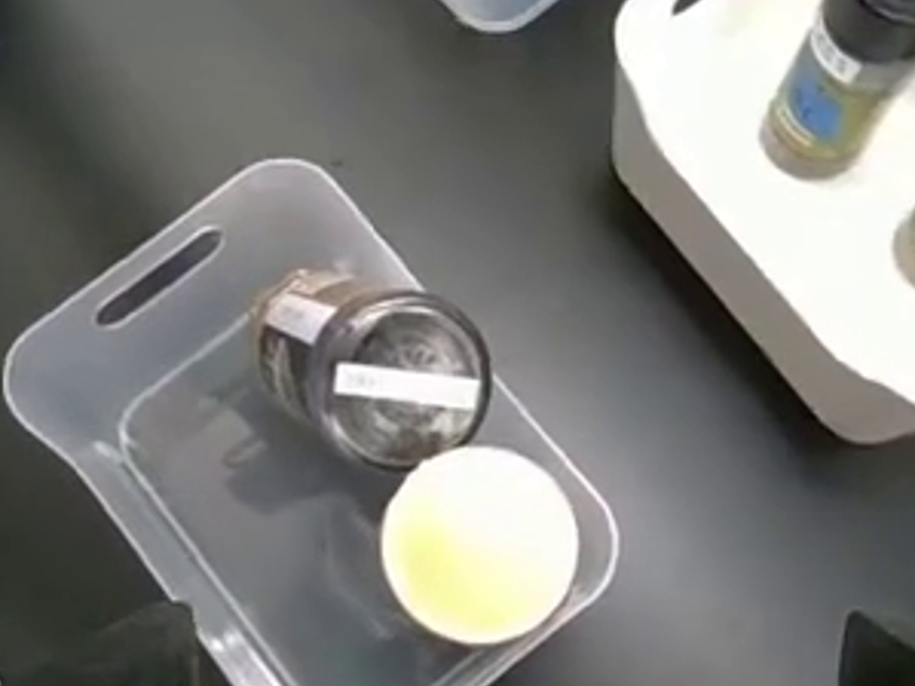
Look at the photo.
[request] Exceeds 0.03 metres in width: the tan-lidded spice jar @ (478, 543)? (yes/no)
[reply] yes
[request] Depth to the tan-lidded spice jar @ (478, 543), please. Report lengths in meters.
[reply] approximately 0.290 metres
